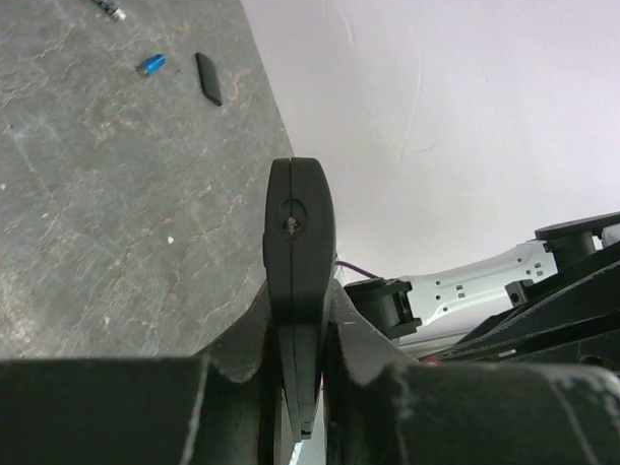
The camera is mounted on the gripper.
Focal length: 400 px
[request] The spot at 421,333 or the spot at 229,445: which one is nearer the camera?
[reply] the spot at 229,445
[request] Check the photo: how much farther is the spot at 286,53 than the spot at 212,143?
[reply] approximately 28.8 centimeters
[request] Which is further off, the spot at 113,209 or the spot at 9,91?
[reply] the spot at 113,209
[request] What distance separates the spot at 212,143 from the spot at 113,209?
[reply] approximately 19.6 centimeters
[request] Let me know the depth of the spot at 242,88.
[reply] approximately 59.8 centimeters
